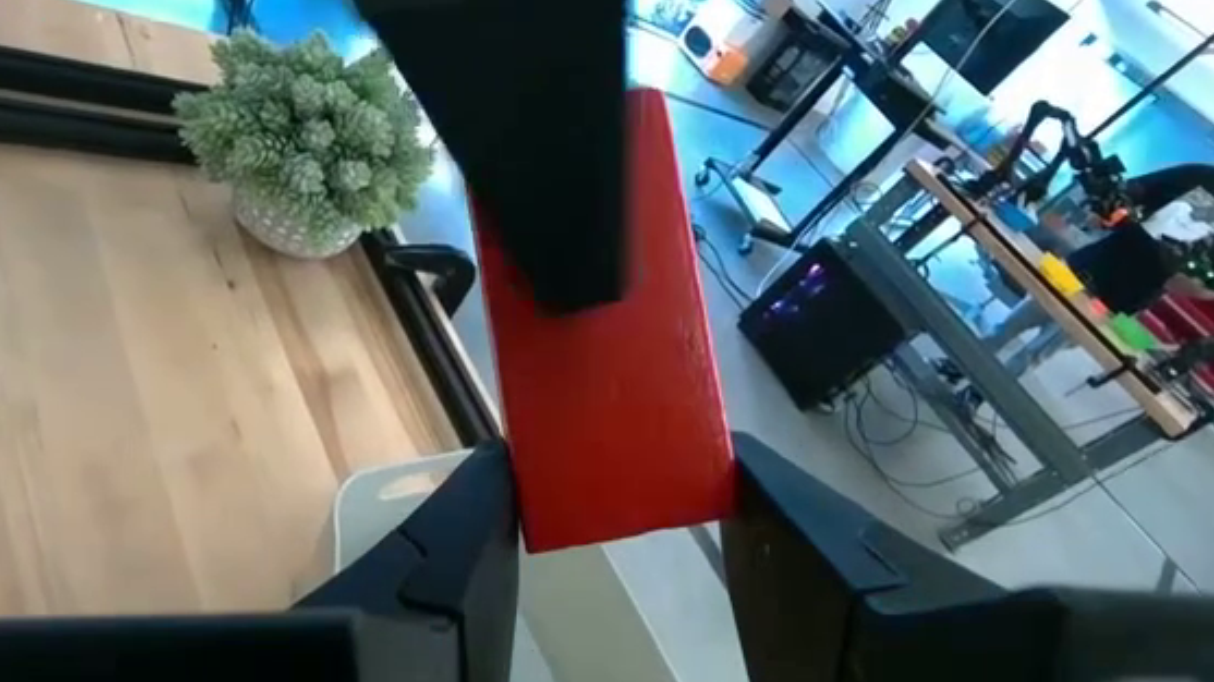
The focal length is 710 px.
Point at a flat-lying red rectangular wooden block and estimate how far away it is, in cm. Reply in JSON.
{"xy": [609, 375], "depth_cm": 9.7}
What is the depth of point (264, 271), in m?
0.485
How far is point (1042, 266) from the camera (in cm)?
238.3
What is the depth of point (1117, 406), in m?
2.572
